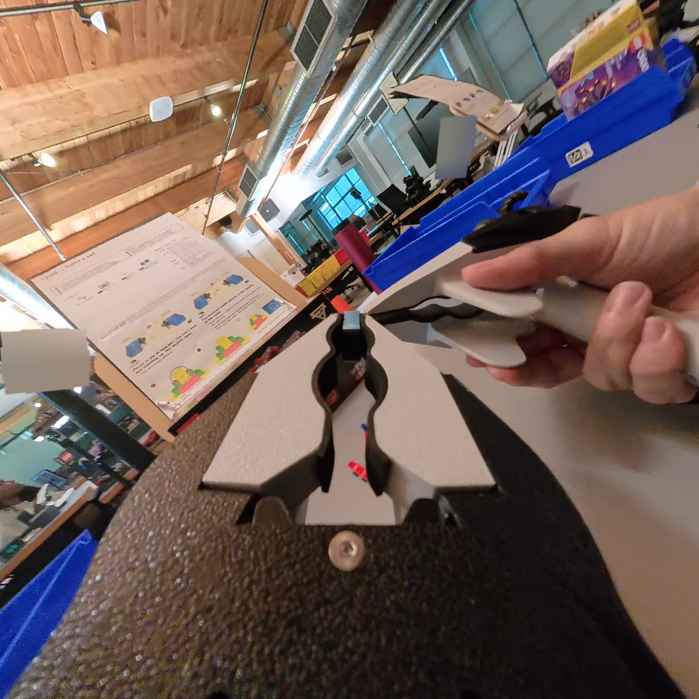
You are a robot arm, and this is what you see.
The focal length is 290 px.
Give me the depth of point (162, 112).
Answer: Around 3.00 meters
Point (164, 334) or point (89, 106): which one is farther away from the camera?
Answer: Point (89, 106)
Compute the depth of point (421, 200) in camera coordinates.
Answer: Around 3.29 meters
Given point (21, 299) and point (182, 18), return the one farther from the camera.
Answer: Point (21, 299)
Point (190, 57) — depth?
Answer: Around 3.15 meters
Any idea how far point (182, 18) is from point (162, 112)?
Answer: Around 0.85 meters
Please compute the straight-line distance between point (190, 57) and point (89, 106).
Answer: Around 1.26 meters
